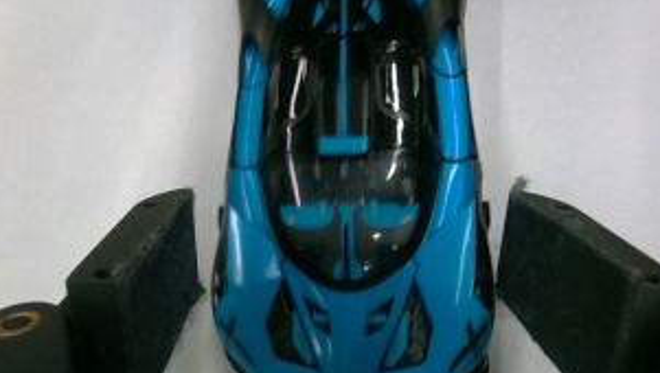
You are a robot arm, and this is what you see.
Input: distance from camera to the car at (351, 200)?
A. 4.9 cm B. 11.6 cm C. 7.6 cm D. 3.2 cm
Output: B
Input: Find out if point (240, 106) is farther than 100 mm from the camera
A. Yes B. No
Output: A
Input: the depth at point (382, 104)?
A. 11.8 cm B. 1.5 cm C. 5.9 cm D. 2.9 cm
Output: A
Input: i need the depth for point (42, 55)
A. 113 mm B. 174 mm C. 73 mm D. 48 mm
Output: B
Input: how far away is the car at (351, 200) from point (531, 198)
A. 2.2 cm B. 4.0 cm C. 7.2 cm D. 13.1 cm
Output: B
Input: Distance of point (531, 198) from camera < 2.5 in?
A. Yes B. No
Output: B
